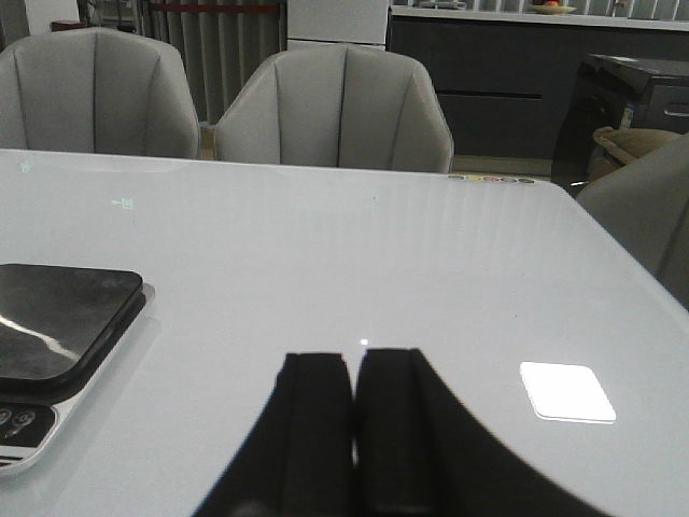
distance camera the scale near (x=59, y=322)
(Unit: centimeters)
~38.4cm.
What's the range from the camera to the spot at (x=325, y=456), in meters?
~0.077m.
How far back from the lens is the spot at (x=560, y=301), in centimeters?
~53.3cm.
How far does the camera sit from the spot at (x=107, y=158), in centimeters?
~87.5cm.
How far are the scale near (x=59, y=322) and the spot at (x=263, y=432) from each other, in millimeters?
~356mm.
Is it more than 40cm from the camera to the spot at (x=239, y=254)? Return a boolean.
True
